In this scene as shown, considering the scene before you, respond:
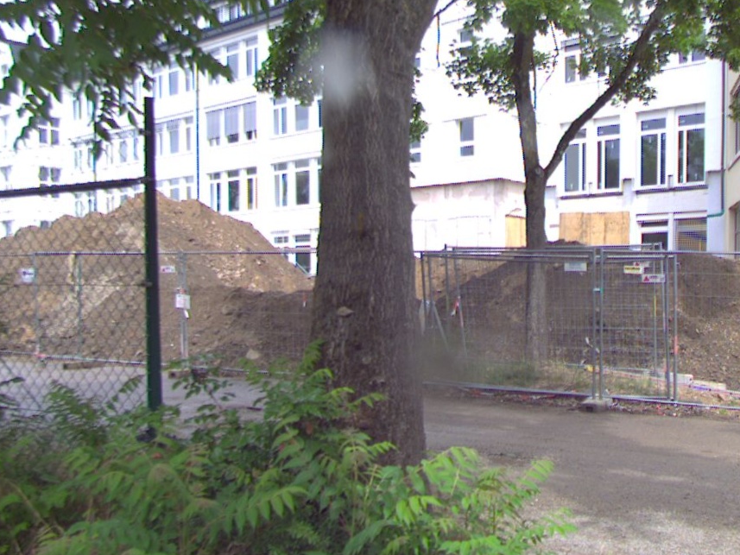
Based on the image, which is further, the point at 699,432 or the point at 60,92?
the point at 699,432

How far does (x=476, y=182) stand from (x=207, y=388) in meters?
34.2

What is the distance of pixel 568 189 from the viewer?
40.6 meters

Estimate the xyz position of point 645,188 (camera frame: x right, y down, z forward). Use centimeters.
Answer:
(1159, -362, 3534)

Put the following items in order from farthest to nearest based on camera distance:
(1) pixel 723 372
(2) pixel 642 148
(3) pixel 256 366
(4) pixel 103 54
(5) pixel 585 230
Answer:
(2) pixel 642 148 > (5) pixel 585 230 > (1) pixel 723 372 > (3) pixel 256 366 > (4) pixel 103 54

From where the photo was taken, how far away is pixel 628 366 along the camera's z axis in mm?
12066

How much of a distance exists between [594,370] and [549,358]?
112 cm

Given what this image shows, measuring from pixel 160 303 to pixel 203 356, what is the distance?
55cm

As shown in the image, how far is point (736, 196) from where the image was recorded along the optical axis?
30.0 metres

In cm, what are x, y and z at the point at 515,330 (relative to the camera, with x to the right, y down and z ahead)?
(271, 94, 1570)

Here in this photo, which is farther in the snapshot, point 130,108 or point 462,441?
point 462,441

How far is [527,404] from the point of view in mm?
11121

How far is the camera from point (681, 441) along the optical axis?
343 inches

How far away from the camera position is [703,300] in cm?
1513

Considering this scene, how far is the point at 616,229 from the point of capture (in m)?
36.1

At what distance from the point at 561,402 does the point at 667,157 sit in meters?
26.2

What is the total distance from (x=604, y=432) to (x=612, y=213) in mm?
28661

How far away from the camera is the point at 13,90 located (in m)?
2.89

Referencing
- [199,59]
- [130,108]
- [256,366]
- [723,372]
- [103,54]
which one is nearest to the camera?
[103,54]

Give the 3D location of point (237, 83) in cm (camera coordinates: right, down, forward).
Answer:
(-41, -58, 275)

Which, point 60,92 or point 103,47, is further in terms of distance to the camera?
point 60,92

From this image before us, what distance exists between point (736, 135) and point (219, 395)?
104 feet

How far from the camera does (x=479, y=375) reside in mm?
12726
